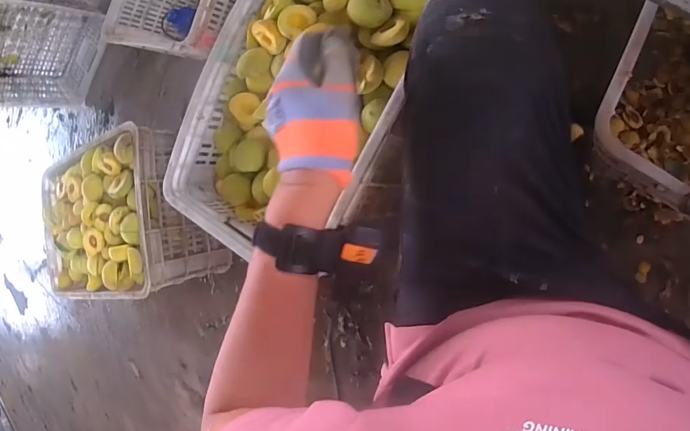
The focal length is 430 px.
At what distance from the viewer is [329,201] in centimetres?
33.9

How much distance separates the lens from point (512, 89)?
1.017 ft

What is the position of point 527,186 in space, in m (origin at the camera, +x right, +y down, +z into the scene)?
(0.143, -0.027, 0.324)

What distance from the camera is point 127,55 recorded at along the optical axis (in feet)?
3.955

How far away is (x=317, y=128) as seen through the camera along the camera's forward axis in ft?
1.064

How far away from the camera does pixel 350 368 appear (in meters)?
0.920

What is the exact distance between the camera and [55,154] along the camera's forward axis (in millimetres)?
1593

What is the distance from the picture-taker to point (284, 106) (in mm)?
331

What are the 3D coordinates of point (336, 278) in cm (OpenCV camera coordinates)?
(-1.9, 13.8, 95.2)

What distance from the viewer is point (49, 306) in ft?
5.553

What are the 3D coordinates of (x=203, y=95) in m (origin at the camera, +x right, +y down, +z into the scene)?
(-0.263, -0.228, 0.748)

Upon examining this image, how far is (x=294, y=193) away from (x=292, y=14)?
399mm

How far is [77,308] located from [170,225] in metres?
1.019

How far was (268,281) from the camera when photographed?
332mm
